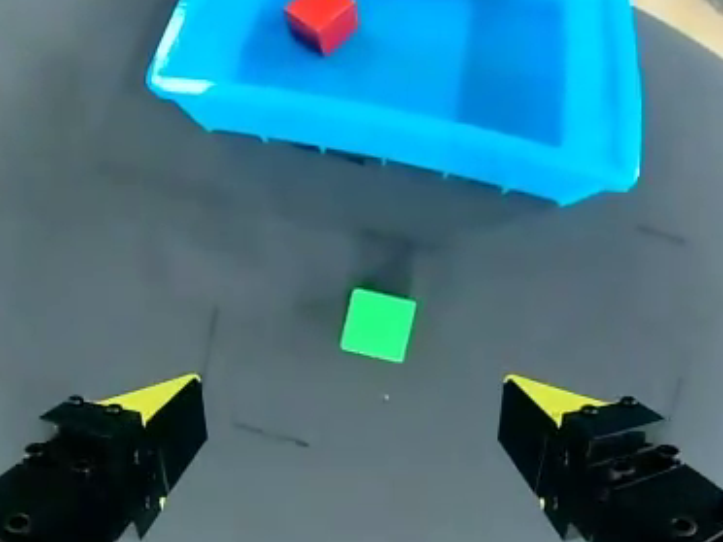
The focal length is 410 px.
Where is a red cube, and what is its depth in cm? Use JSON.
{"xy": [321, 16], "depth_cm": 20.2}
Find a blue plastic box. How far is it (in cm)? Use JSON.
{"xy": [486, 68], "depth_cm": 22.8}
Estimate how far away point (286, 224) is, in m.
0.221
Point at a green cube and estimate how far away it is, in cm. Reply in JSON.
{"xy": [378, 321], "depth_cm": 18.7}
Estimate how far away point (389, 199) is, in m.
0.222
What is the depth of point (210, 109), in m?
0.182
